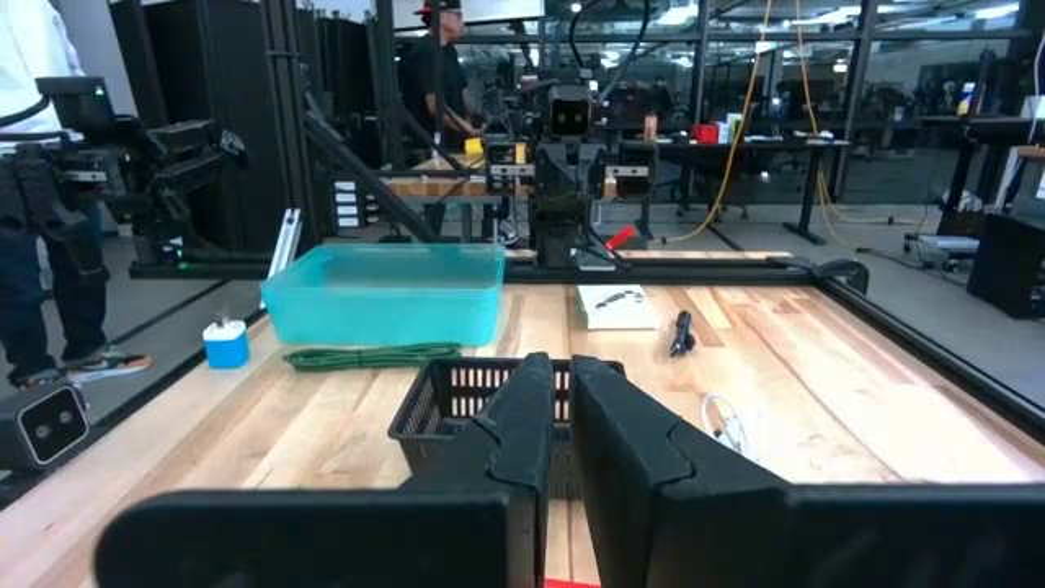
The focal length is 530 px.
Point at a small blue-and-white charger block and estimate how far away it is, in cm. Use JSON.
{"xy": [226, 348], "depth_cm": 51.6}
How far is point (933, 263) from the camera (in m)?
3.401
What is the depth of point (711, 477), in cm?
6.1
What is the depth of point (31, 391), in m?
0.376
